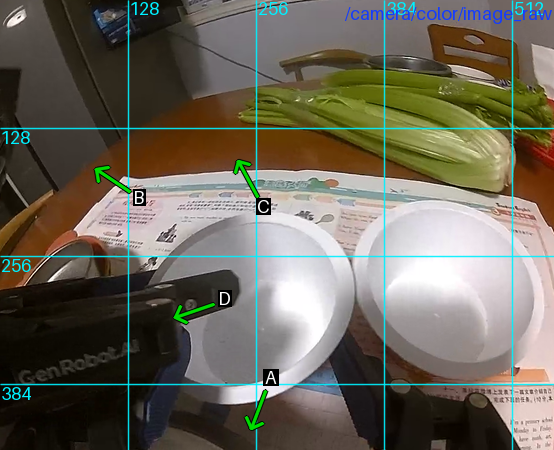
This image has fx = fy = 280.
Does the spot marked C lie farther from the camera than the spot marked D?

Yes

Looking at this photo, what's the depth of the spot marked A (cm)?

12.1 cm

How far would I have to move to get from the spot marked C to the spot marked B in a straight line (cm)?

34.4 cm

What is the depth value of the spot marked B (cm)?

47.9 cm

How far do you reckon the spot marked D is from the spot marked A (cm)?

9.9 cm

